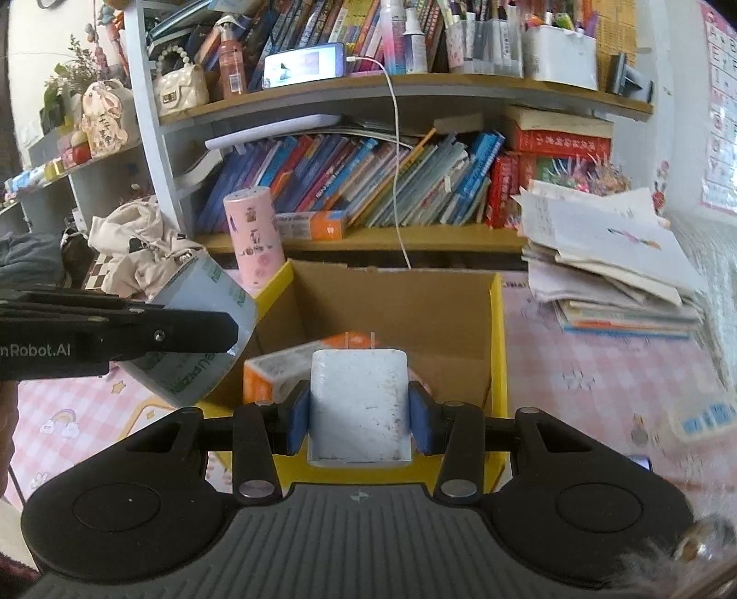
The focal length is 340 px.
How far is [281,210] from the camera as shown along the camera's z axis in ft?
2.22

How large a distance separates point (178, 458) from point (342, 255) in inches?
24.01

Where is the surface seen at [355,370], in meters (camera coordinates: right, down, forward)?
(0.000, 0.025, 0.135)

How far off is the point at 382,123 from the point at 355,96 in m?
0.07

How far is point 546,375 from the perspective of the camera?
36.3 cm

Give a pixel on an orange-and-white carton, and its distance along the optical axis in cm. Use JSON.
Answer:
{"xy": [281, 369], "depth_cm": 27.7}

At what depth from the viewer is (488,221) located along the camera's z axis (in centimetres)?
62.4

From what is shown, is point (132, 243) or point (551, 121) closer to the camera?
point (551, 121)

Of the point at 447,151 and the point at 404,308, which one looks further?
the point at 447,151

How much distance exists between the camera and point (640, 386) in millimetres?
317

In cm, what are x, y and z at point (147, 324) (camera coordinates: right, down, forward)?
(-7.6, 0.6, 10.9)

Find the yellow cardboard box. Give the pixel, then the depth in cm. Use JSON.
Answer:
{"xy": [500, 350], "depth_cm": 23.9}

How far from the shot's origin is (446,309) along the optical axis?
372mm

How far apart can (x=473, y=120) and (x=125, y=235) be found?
2.380ft

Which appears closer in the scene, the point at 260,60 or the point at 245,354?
the point at 245,354

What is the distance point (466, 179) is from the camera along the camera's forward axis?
58.6cm

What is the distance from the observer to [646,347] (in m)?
0.37

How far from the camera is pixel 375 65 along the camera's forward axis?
489 millimetres

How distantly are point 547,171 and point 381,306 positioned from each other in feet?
1.47

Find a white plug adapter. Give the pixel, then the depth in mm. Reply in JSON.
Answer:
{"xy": [359, 406], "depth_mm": 127}

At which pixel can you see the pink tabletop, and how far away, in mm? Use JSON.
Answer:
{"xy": [599, 369], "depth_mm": 355}
